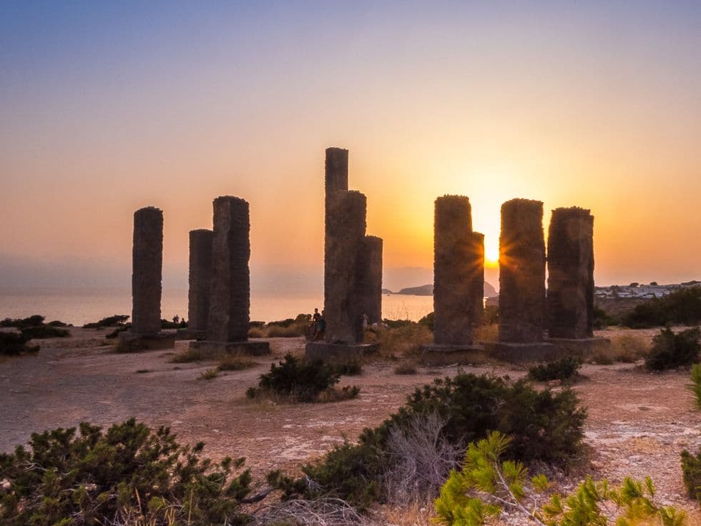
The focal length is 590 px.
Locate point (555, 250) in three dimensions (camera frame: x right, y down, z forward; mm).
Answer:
(5849, -359, 16683)

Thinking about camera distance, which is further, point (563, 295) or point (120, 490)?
point (563, 295)

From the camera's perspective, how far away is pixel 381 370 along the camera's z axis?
13513mm

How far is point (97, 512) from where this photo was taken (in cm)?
345

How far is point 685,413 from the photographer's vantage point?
760 cm

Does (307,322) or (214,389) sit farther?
(307,322)

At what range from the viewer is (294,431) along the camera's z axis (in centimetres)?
732

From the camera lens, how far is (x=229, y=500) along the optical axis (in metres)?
3.47

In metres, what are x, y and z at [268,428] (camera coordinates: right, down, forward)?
(-1.03, 2.10, 7.56)

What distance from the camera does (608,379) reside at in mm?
11216

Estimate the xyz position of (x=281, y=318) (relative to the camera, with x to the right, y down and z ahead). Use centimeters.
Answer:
(-633, 515, 5522)

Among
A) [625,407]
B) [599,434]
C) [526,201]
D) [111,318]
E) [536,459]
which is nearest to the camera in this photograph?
[536,459]

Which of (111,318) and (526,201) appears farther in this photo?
(111,318)

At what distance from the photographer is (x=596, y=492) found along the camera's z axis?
7.81 feet

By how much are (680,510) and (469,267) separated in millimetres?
11308

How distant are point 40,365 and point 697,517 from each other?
609 inches

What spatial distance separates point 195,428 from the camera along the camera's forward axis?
771 cm

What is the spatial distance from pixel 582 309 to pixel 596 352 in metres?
2.31

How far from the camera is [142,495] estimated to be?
11.9 ft

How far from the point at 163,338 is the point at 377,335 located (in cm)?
701

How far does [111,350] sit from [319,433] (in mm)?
13857

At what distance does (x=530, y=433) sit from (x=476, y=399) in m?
0.64

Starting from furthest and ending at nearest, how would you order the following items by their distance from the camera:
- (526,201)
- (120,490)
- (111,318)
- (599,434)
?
1. (111,318)
2. (526,201)
3. (599,434)
4. (120,490)
